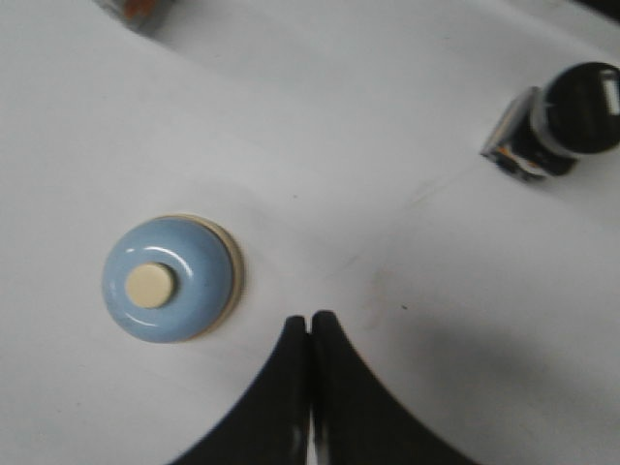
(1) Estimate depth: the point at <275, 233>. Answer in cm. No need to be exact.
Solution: 24 centimetres.
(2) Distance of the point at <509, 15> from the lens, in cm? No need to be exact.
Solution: 24 centimetres.
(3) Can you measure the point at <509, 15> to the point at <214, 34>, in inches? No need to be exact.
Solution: 6 inches.
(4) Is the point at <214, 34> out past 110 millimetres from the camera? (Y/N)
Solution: Y.
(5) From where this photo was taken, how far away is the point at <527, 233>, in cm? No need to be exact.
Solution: 24 centimetres.
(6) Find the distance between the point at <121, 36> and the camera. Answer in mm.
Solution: 248 millimetres.
